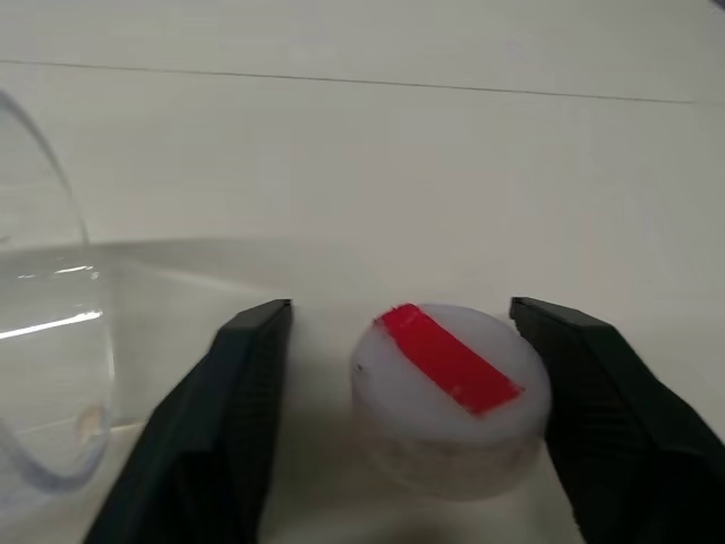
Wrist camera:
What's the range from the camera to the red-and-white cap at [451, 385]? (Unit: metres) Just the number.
0.074

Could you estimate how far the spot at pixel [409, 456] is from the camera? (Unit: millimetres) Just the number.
73

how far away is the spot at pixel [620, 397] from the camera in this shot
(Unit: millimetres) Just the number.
63

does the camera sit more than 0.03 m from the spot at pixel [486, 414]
yes

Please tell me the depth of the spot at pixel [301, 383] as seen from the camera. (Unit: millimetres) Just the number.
94

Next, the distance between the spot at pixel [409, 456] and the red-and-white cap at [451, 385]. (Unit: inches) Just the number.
0.5

